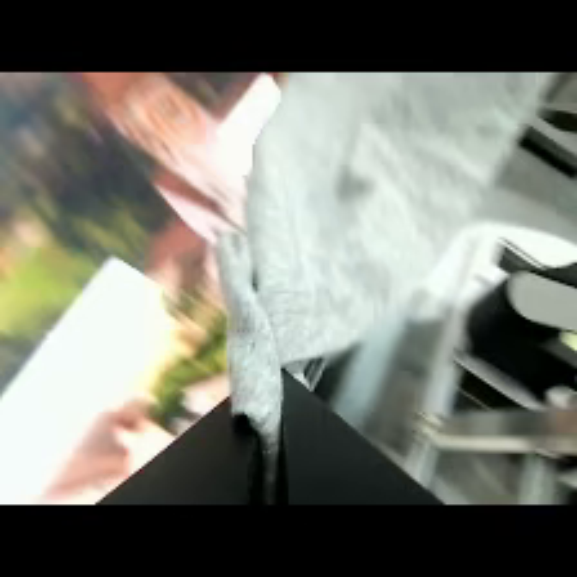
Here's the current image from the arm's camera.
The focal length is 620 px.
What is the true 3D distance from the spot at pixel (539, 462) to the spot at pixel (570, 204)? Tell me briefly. distance from the spot at pixel (539, 462) to the spot at pixel (570, 204) is roughly 47.7 centimeters
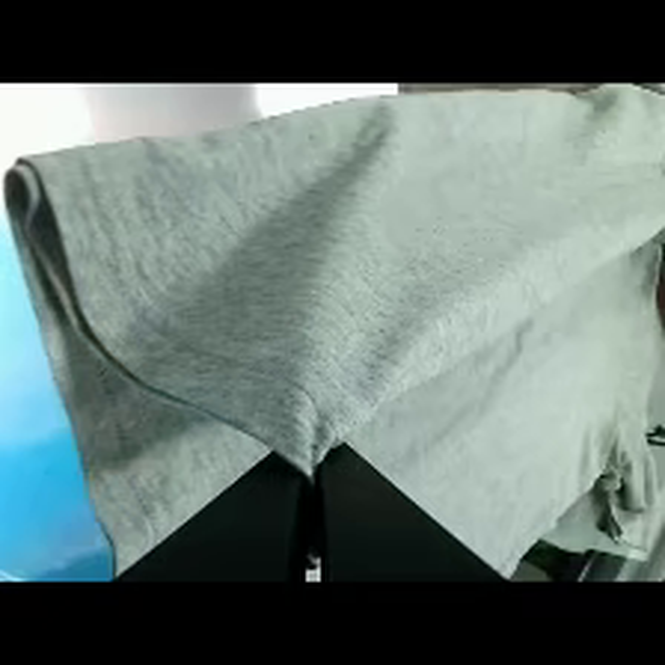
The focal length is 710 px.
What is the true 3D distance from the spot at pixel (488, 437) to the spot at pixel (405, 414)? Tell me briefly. distance from the spot at pixel (488, 437) to the spot at pixel (405, 414) is roughly 9.0 centimeters
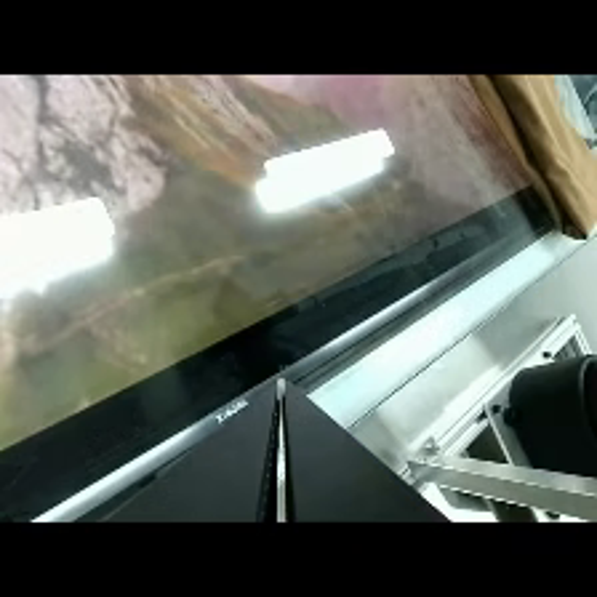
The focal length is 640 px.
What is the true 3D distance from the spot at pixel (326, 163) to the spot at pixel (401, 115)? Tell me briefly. distance from the spot at pixel (326, 163) to the spot at pixel (401, 115) is roughly 13.9 centimeters
